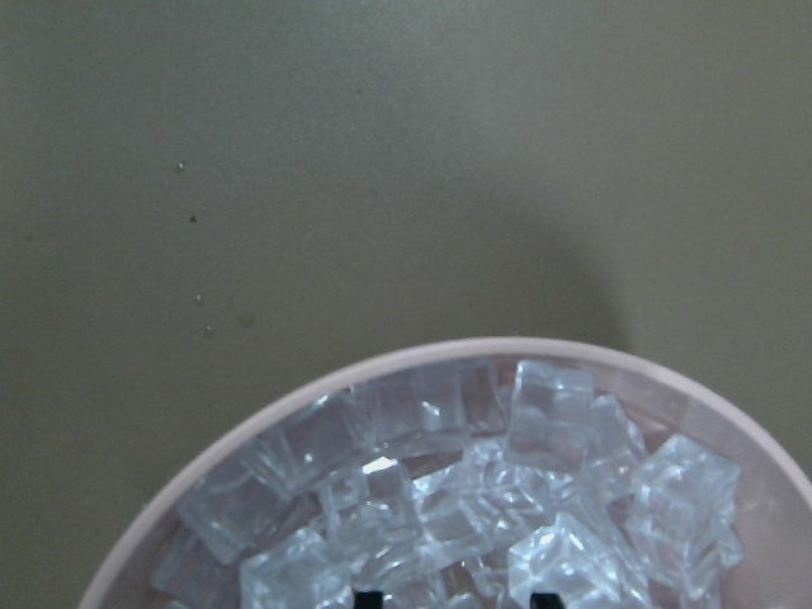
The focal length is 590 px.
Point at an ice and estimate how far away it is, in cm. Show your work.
Location: (302, 574)
Edges: (240, 568), (348, 568)
Apparent size = 348 - 240 = 108 px
Actual size ≈ 3.0 cm
Distance from the camera = focal length · actual size / apparent size = 590 · 3.0 / 108 = 16.4 cm
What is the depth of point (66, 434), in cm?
21.0
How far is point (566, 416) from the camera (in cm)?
16.6
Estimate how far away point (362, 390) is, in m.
0.155
